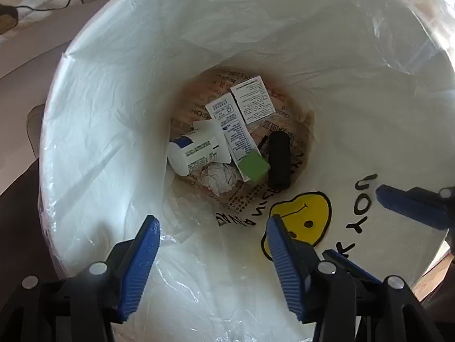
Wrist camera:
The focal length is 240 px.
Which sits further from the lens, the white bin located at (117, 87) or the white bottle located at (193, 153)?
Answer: The white bottle
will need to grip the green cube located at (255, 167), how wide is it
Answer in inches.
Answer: Around 1.5 in
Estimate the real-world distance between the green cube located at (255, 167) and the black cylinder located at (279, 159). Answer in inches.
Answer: Around 1.8 in
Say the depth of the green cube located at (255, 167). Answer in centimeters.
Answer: Around 32.8 cm
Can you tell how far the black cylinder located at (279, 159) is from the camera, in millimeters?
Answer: Around 347 mm
